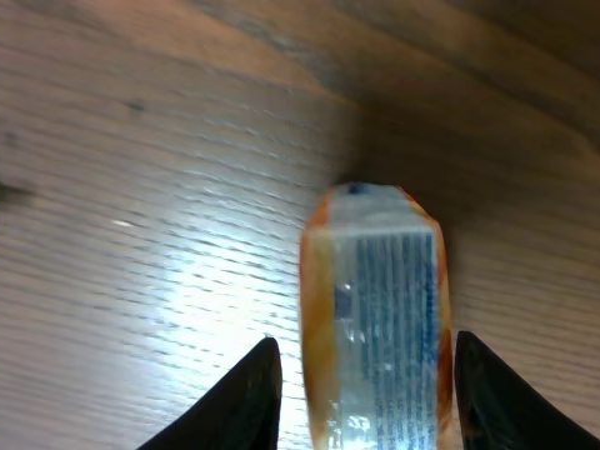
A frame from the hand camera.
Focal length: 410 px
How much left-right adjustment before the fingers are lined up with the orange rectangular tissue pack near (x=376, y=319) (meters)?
right 0.003 meters

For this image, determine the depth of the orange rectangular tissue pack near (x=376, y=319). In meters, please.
about 0.077 meters

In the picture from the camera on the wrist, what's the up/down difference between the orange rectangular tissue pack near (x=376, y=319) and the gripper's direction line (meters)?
up 0.022 meters

